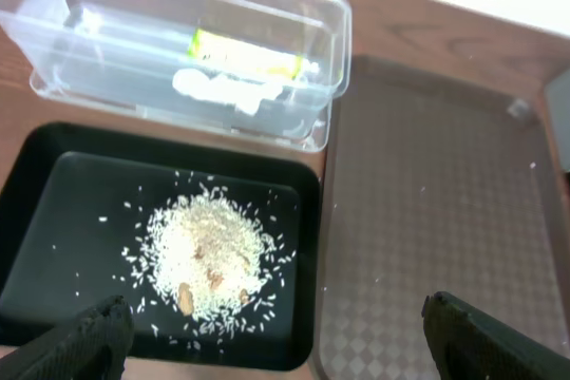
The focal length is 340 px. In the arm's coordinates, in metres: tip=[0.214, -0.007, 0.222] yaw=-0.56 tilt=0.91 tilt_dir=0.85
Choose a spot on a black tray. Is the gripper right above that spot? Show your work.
Black tray: at (52, 211)
Spot straight below the gripper: (221, 339)
Offset right in the image ~ -0.164 m
Offset up in the image ~ 0.105 m
Image right, in the arm's axes = (cos(yaw), sin(yaw)) = (cos(-0.56), sin(-0.56)) = (0.847, -0.531)
Image up, in the arm's axes = (-sin(yaw), cos(yaw)) = (0.531, 0.847)
Move = offset right * image right + offset up * image up = -0.164 * (0.847, -0.531) + 0.105 * (0.531, 0.847) = (-0.083, 0.176) m
Target = tip + move = (0.214, -0.007) + (-0.083, 0.176) = (0.131, 0.169) m
Length of the move = sqrt((-0.083)**2 + 0.176**2) = 0.195 m
Lined up (within 0.02 m)? 0.195 >= 0.02, so no
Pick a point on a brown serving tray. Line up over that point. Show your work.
Brown serving tray: at (432, 190)
Spot straight below the gripper: (221, 339)
Offset right in the image ~ 0.233 m
Offset up in the image ~ 0.164 m
Image right, in the arm's axes = (cos(yaw), sin(yaw)) = (cos(-0.56), sin(-0.56)) = (0.847, -0.531)
Image up, in the arm's axes = (-sin(yaw), cos(yaw)) = (0.531, 0.847)
Move = offset right * image right + offset up * image up = 0.233 * (0.847, -0.531) + 0.164 * (0.531, 0.847) = (0.284, 0.015) m
Target = tip + move = (0.214, -0.007) + (0.284, 0.015) = (0.498, 0.008) m
Length of the move = sqrt(0.284**2 + 0.015**2) = 0.284 m
Lined up before the move (within 0.02 m)? 0.284 >= 0.02, so no
